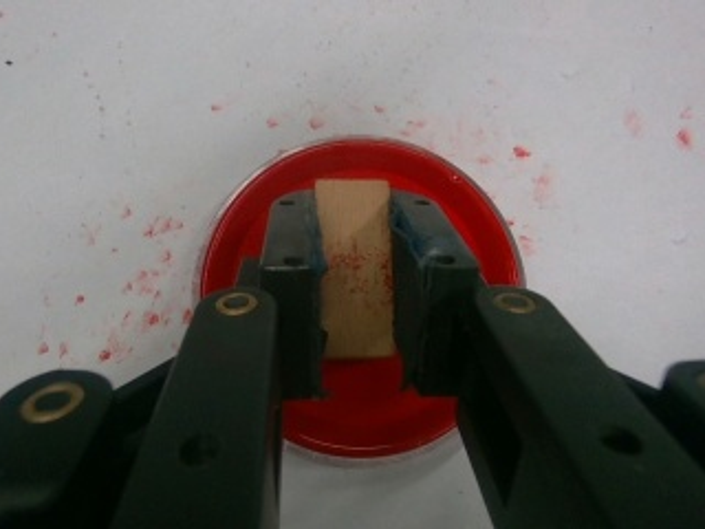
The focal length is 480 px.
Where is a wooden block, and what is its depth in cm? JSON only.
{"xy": [355, 289], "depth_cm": 10.0}
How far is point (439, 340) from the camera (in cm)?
8.4
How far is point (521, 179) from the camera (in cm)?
13.1
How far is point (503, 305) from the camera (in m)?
0.08
